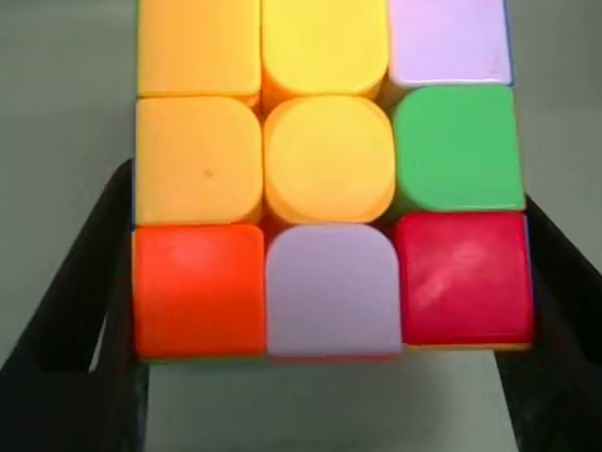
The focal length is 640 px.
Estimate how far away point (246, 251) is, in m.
0.096
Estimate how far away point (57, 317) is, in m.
0.091
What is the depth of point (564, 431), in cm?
8.5
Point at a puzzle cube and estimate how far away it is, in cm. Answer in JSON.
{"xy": [462, 250], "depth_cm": 9.7}
